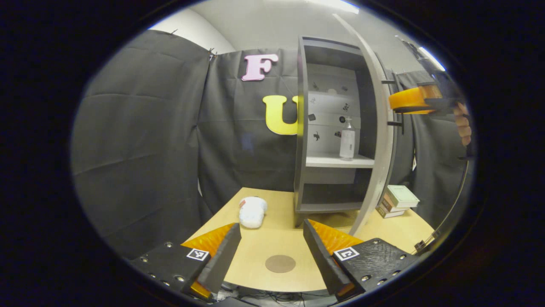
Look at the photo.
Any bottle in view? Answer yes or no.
yes

